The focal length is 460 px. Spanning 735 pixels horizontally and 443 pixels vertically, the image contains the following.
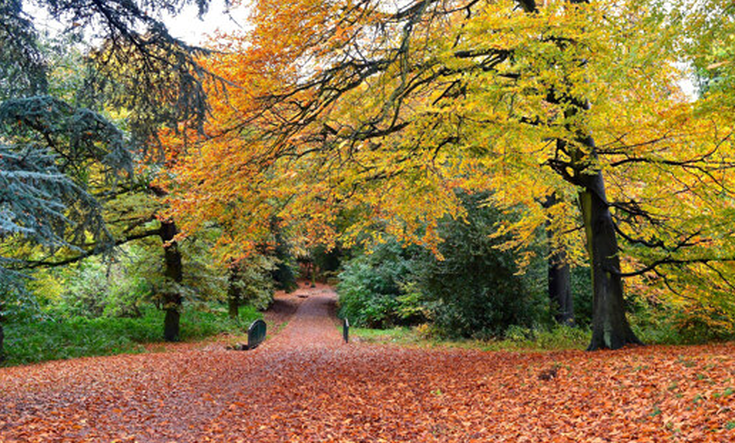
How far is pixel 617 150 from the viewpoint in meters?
7.46

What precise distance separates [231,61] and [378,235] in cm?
459

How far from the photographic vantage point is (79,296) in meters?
16.6

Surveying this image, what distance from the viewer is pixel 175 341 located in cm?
1506

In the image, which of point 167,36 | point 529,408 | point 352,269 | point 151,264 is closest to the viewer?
point 529,408

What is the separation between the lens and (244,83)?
302 inches

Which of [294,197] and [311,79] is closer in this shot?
[311,79]

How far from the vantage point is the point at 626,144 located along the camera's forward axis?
733 cm

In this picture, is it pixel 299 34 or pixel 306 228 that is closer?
pixel 299 34

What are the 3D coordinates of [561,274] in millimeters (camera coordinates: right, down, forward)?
(5782, 1561, 13468)

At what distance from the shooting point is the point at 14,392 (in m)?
6.97

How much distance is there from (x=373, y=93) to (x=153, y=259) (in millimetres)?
10403

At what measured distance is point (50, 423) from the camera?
5261mm

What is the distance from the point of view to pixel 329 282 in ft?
155

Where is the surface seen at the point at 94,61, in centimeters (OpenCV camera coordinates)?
(-387, -227, 654)

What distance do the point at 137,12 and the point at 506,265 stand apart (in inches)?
419

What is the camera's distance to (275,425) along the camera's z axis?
18.4ft

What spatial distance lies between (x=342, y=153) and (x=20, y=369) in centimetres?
828

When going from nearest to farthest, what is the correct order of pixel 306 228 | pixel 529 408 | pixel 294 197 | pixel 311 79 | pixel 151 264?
pixel 529 408 → pixel 311 79 → pixel 294 197 → pixel 306 228 → pixel 151 264

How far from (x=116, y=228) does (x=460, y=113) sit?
10628 millimetres

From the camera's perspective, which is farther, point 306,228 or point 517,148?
point 306,228

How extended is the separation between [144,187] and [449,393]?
9.45 m

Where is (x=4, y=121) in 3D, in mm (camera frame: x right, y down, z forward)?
(-4343, -1198, 5555)
